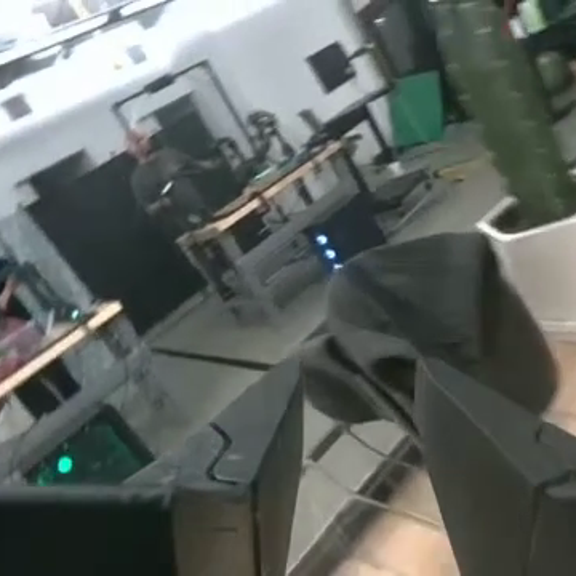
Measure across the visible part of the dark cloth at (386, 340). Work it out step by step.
Actual size ≈ 19.7 cm
Opposite edges: (300, 354), (529, 317)
Apparent size = √((529 − 300)² + (354 − 317)²) = 232 px
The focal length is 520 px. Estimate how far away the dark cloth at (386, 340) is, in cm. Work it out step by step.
Depth = focal length × actual size / apparent size = 520 × 19.7 / 232 = 44.2 cm
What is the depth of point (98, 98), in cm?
402.5
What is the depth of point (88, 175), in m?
4.115
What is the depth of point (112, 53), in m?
4.078
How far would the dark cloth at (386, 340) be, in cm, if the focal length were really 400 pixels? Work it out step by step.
Depth = focal length × actual size / apparent size = 400 × 19.7 / 232 = 34.0 cm
